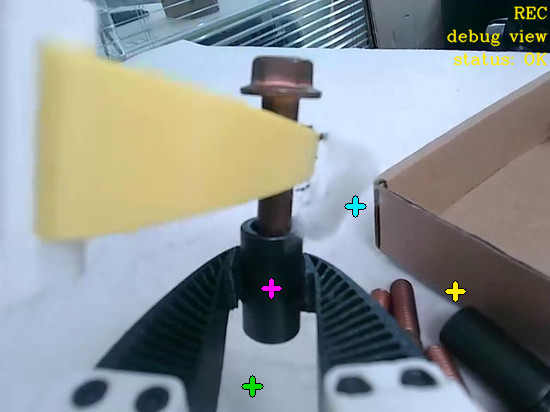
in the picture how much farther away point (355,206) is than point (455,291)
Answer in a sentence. Point (355,206) is farther by 6.1 cm.
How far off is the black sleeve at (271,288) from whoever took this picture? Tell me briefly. Roughly 11.9 cm from the viewpoint.
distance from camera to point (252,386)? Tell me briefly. Roughly 15.5 cm.
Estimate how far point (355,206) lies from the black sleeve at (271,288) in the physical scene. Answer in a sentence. It's about 13.1 cm.
